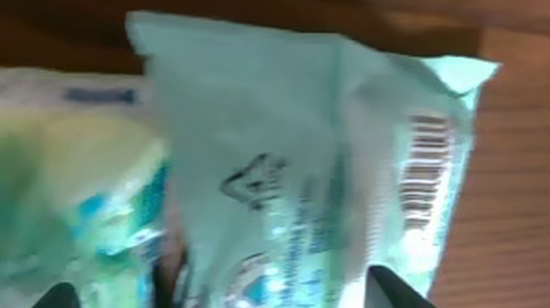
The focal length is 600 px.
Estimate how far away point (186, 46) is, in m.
0.093
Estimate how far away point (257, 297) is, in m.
0.096
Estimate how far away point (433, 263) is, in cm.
12.3
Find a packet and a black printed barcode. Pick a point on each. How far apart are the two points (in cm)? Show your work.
Packet: pixel (6, 158), depth ≈ 8.9 cm
Black printed barcode: pixel (429, 154), depth ≈ 11.3 cm
Difference across the image ≈ 7.2 cm
Depth difference = 11.3 - 8.9 = 2.4 cm
Straight-line distance = √(difference across the image² + depth difference²) = √(7.2² + 2.4²) = 7.6 cm
